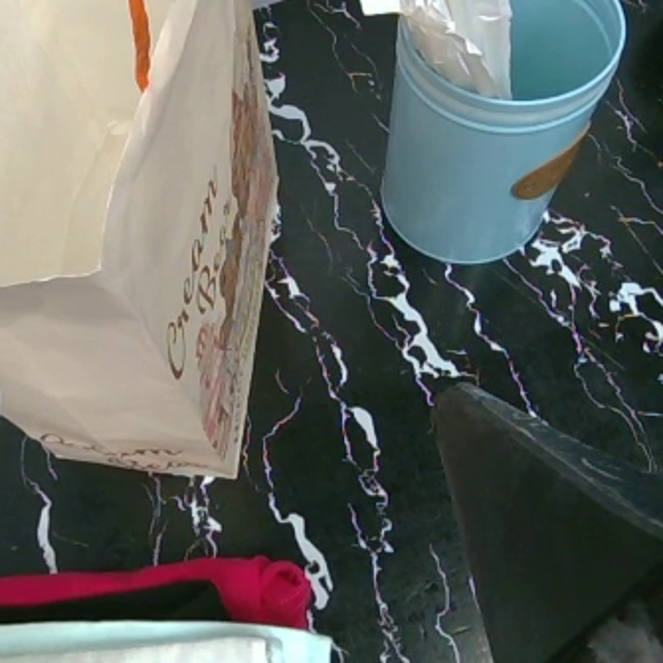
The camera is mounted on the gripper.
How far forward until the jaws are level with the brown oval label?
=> 238 mm
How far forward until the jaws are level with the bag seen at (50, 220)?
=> 243 mm
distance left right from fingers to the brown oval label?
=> right: 172 mm
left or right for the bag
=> left
